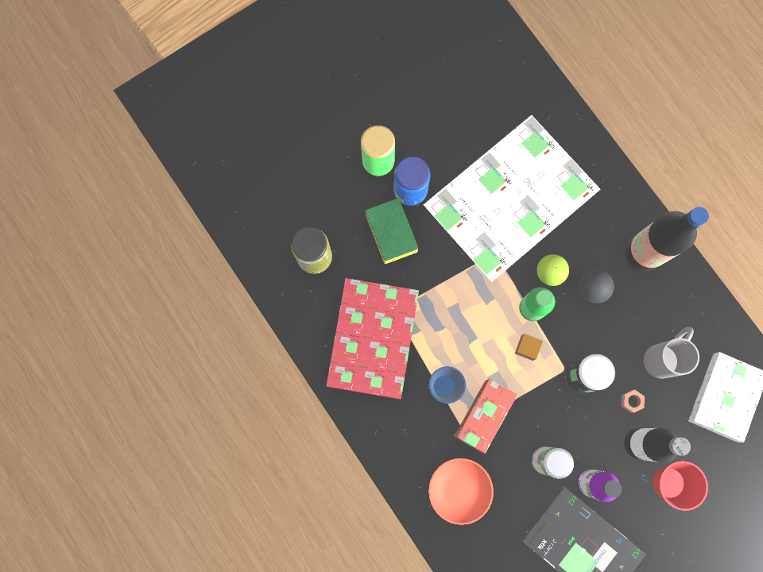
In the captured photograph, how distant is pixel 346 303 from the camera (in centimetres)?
162.9

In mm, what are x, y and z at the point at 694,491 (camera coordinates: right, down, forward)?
(585, 384, 1558)

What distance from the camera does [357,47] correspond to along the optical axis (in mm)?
1757

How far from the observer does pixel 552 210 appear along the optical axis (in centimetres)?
169.5

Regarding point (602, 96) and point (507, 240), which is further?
point (602, 96)

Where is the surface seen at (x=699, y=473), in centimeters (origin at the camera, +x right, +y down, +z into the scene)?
(58.6, 34.7, 153.7)

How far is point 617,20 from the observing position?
2496 mm

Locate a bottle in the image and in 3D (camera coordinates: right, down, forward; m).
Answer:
(536, 304), at (0.290, 0.035, 1.552)

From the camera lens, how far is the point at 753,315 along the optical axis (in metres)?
2.345

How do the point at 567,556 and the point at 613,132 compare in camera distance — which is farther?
the point at 613,132

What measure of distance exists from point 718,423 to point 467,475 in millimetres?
488

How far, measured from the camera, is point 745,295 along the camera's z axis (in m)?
2.355

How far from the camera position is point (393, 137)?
5.239ft

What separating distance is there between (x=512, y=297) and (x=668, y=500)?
0.479 meters

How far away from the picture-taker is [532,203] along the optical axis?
1.697 meters

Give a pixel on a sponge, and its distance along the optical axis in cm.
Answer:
(391, 230), 165.3 cm

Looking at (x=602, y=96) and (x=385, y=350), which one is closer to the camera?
(x=385, y=350)

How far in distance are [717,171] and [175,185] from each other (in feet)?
5.159

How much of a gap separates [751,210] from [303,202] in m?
1.409
